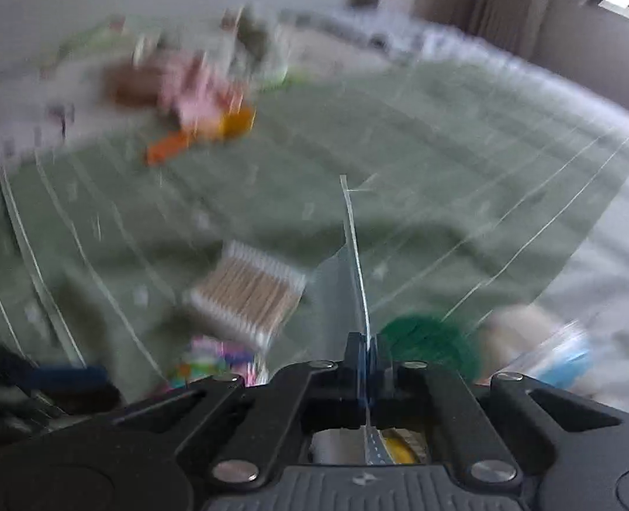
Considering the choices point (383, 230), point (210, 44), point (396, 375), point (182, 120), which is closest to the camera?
point (396, 375)

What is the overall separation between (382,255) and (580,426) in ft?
1.14

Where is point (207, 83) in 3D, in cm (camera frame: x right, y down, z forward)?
(-17.4, -26.8, 63.9)

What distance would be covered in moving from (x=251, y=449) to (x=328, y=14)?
1.45 metres

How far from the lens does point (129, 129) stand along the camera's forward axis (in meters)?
0.56

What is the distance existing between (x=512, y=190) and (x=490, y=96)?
38.1cm

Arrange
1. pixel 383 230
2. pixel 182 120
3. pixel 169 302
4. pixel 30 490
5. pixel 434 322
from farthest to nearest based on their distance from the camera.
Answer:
pixel 182 120 > pixel 383 230 > pixel 169 302 > pixel 434 322 > pixel 30 490

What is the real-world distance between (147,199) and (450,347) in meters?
0.34

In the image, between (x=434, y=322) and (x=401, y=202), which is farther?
(x=401, y=202)

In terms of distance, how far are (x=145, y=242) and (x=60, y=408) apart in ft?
0.76

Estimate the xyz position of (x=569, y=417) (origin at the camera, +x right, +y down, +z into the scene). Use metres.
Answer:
(0.047, 0.031, 0.068)

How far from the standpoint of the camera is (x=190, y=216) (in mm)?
416

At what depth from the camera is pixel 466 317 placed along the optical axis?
0.35 m

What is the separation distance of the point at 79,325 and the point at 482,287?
14.02 inches

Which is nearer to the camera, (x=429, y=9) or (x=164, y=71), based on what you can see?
(x=164, y=71)

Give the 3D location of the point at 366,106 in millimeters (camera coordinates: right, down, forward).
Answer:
(81, -243, 679)

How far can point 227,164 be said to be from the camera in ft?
1.65

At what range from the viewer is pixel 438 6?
178.2cm

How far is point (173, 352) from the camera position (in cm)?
30.9

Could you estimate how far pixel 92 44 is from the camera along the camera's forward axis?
87.4 cm

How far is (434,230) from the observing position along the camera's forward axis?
1.411ft

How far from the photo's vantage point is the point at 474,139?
63.8 centimetres

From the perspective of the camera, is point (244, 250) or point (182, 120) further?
point (182, 120)
